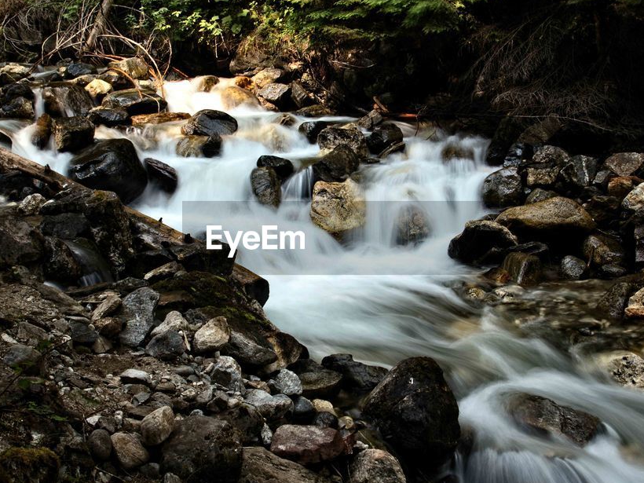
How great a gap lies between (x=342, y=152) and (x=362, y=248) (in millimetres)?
1710

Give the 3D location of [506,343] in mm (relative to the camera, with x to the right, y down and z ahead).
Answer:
(1785, 988, 5728)

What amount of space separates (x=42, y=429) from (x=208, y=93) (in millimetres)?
10181

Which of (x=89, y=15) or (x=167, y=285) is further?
(x=89, y=15)

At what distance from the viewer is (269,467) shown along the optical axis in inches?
118

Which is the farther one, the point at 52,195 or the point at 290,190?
the point at 290,190

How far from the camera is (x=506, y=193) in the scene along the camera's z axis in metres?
8.40

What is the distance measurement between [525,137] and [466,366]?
495 cm

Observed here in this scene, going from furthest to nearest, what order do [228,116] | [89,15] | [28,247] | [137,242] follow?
[89,15] > [228,116] > [137,242] > [28,247]

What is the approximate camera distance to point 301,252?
7.97 metres

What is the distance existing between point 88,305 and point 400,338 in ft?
9.96

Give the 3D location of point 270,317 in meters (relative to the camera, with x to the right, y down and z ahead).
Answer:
(-0.51, 0.76, 5.95)

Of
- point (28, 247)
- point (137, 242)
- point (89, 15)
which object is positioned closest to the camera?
point (28, 247)

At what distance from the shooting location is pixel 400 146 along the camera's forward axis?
384 inches

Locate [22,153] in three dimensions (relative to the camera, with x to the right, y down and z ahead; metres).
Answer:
(-4.28, -1.26, 8.57)

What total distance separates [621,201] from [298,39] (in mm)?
6992

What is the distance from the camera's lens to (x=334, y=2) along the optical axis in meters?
11.4

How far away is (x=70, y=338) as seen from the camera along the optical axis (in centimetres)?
348

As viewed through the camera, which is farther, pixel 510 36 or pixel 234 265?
pixel 510 36

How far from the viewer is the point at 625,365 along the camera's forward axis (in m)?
5.11

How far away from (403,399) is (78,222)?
3.33 meters

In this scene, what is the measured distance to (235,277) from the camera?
18.6ft

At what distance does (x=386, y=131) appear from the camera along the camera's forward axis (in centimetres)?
997
